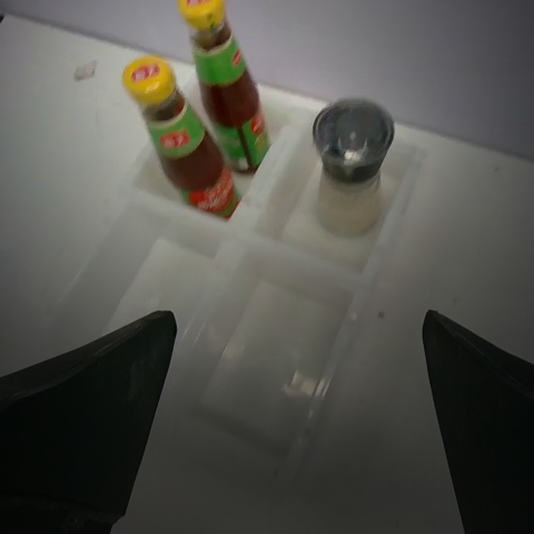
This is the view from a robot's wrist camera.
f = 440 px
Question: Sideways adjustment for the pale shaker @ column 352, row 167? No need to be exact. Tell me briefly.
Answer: Roughly 32 mm to the right for the pale shaker @ column 352, row 167.

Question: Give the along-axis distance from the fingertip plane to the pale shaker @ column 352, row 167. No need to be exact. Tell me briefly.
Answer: Roughly 191 mm.

